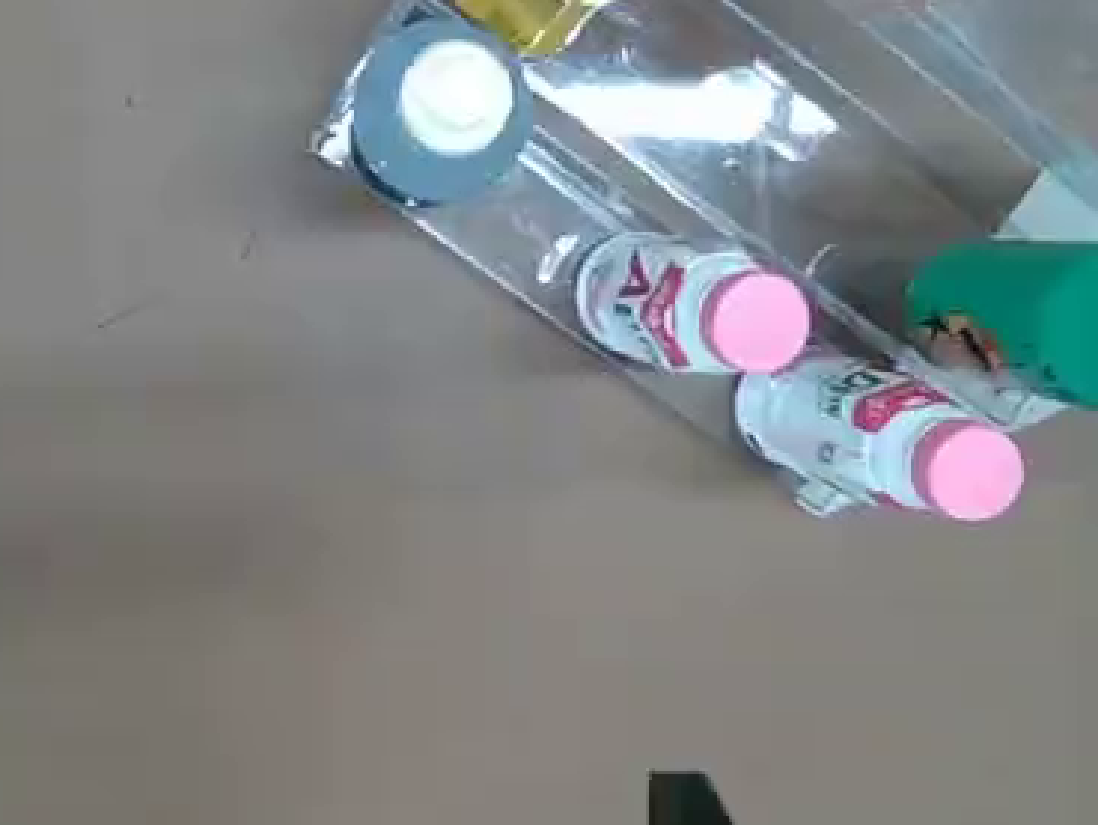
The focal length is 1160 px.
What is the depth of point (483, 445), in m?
0.653
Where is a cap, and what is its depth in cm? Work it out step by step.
Location: (968, 466)
Edges: (912, 470), (1022, 470)
Apparent size = 1022 − 912 = 110 px
Actual size ≈ 4.3 cm
Depth = focal length × actual size / apparent size = 1160 × 4.3 / 110 = 45.3 cm
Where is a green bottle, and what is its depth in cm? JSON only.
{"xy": [1087, 323], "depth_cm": 42.5}
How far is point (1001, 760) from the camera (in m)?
0.693
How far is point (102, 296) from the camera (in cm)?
63.0
